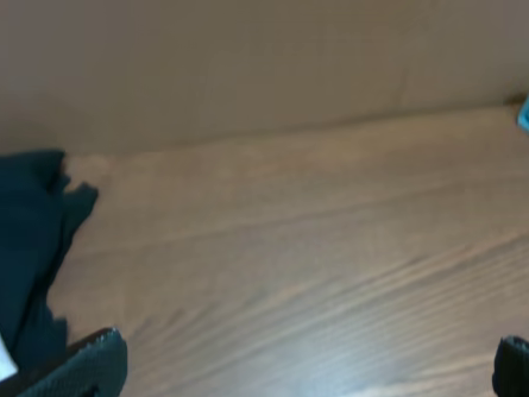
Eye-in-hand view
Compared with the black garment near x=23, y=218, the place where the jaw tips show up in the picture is lower.
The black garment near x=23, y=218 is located 42.6 centimetres from the end effector's fingertips.
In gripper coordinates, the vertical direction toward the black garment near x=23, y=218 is down.
